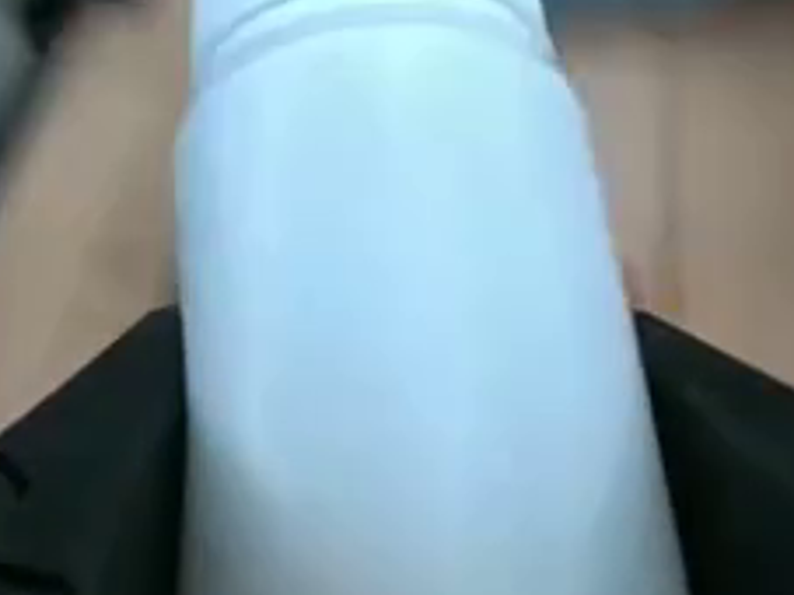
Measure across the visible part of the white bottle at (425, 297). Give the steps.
True span ≈ 3.6 cm
Endpoints: (183, 297), (624, 297)
Span in the image = 624 − 183 = 441 px
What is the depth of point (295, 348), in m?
0.08
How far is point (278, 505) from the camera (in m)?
0.08
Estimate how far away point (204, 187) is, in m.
0.10
